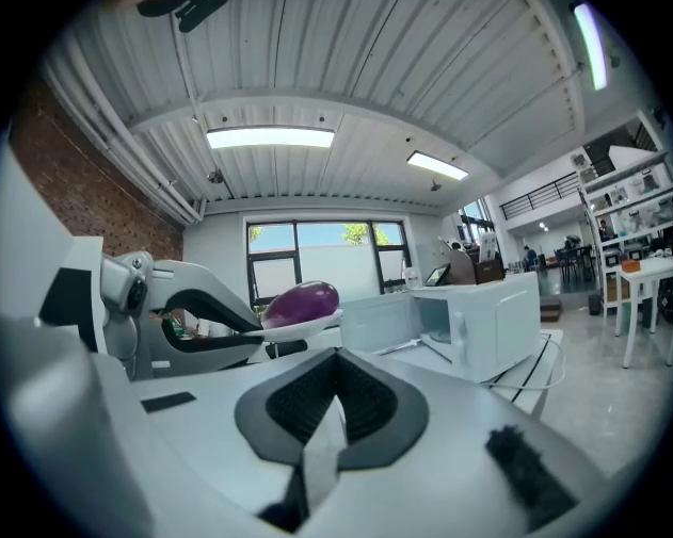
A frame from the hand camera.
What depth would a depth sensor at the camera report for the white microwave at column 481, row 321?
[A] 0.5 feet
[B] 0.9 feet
[B] 0.9 feet
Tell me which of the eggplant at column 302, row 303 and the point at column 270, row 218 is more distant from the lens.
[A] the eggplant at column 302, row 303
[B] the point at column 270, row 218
[B] the point at column 270, row 218
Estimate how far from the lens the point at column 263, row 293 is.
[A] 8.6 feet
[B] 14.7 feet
[A] 8.6 feet
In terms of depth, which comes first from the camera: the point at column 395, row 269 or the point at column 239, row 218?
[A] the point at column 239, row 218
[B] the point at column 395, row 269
[A] the point at column 239, row 218
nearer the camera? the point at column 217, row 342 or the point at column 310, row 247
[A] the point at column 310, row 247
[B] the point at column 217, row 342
[B] the point at column 217, row 342
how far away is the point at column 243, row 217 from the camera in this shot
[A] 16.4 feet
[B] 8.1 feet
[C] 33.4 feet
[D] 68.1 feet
[B] 8.1 feet
